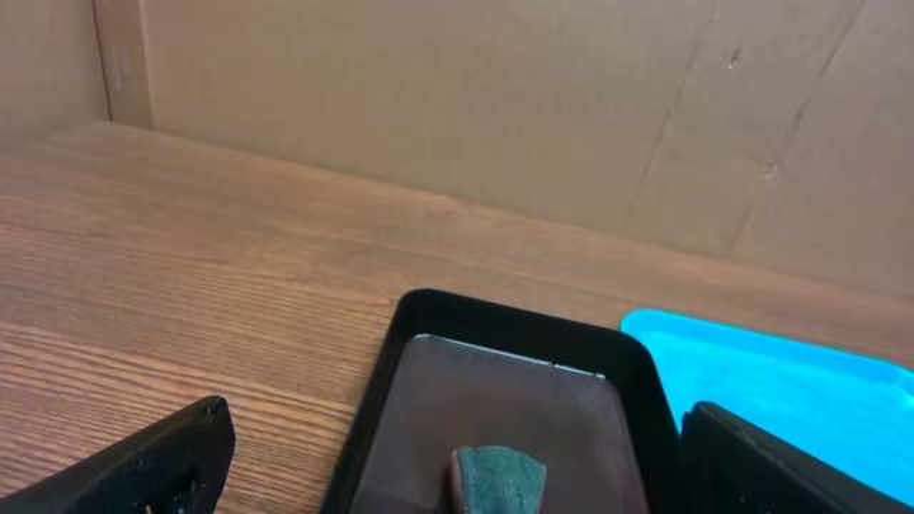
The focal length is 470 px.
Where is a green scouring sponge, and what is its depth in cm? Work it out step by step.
Location: (496, 476)
Endpoints: (450, 479), (544, 479)
Apparent span = 544 - 450 = 94 px
Real span ≈ 5.0 cm
Distance from the camera = focal length × real span / apparent span = 470 × 5.0 / 94 = 25.0 cm
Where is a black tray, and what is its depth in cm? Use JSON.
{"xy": [563, 343], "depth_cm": 35.6}
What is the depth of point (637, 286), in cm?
51.1
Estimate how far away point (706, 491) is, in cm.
8.7
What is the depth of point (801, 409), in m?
0.374
